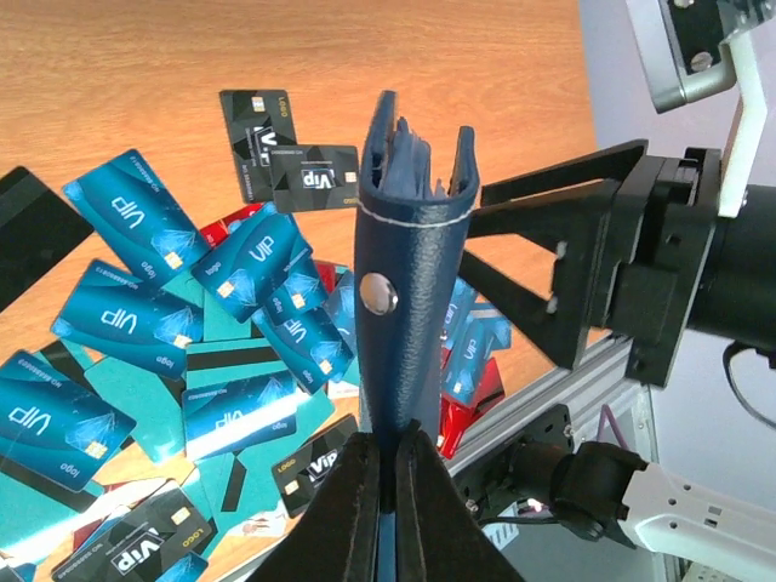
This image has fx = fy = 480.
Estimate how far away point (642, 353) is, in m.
0.159
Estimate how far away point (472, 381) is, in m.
0.510
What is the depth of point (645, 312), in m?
0.153
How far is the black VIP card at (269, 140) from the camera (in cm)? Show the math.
True size ≈ 5.4 cm
Opposite edges: (231, 149), (295, 134)
Apparent size = √((295 − 231)² + (149 − 134)²) = 66 px
Depth = focal length × true size / apparent size = 480 × 5.4 / 66 = 39.3 cm
